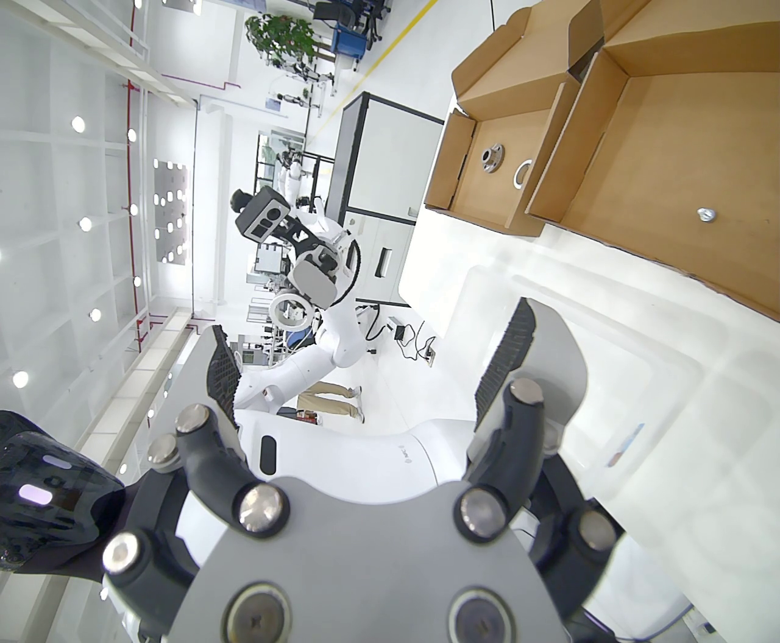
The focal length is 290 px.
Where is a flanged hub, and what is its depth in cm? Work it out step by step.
Pixel: (490, 157)
Opposite edges: (485, 171), (499, 144)
Apparent size = sqrt((499 - 485)^2 + (171 - 144)^2) = 30 px
Actual size: about 5.7 cm
Distance from the camera = focal length * actual size / apparent size = 290 * 5.7 / 30 = 55.1 cm
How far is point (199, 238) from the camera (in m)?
5.34
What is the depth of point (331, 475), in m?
0.42
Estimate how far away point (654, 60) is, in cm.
28.8
